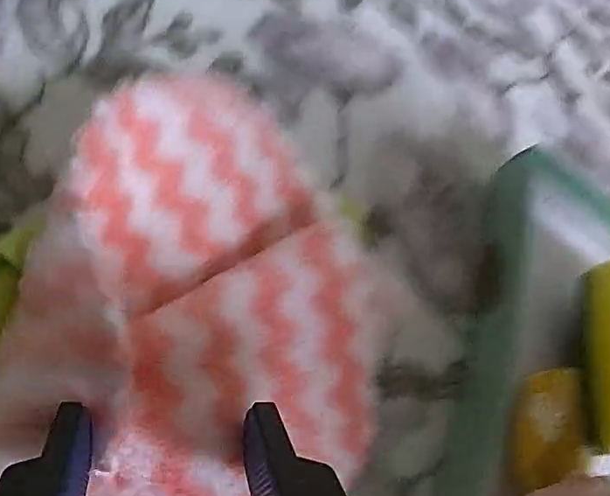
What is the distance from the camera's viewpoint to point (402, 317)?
0.613 ft

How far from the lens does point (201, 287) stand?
0.131 m

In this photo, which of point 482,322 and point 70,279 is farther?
point 482,322

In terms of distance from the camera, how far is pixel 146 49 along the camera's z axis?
18.4cm

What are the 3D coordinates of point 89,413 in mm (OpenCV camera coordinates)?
(-46, 36, 105)

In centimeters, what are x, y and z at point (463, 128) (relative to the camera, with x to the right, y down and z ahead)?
(7.4, -5.3, 23.3)

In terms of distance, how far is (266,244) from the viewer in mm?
149

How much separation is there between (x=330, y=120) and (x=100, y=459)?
0.148 metres

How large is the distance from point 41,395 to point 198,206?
2.50 inches

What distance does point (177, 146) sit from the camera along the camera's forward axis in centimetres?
13.8

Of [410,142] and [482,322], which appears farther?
[410,142]

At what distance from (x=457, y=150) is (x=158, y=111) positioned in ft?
0.456

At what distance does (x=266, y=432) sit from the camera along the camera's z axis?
0.106m

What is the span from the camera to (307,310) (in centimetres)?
14.3

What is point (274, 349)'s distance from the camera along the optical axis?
0.446 ft

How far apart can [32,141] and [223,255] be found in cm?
7.7

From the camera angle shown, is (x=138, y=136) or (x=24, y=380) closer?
(x=24, y=380)

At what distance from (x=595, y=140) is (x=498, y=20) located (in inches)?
3.44

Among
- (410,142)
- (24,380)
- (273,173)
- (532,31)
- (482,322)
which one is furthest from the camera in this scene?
(532,31)

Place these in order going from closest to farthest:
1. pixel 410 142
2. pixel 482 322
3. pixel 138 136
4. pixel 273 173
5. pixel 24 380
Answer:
pixel 24 380
pixel 138 136
pixel 273 173
pixel 482 322
pixel 410 142

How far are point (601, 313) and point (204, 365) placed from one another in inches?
6.10

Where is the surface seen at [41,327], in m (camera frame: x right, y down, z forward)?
(-0.057, 0.017, 0.106)

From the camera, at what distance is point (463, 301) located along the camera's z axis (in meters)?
0.200
